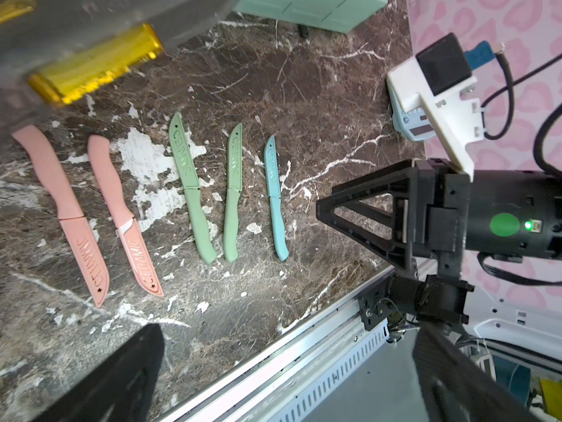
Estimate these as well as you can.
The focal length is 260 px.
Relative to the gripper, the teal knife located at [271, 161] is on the left.
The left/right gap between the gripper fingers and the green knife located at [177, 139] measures 12.7 centimetres to the left.
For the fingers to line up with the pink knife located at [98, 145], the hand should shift 18.7 centimetres to the left.
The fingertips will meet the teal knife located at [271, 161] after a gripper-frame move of 2.3 centimetres to the left, 4.4 centimetres down and 29.0 centimetres forward.
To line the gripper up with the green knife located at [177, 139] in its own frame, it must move 0.4 centimetres up.
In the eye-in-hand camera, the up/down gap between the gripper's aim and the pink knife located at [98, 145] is 1.1 centimetres up.
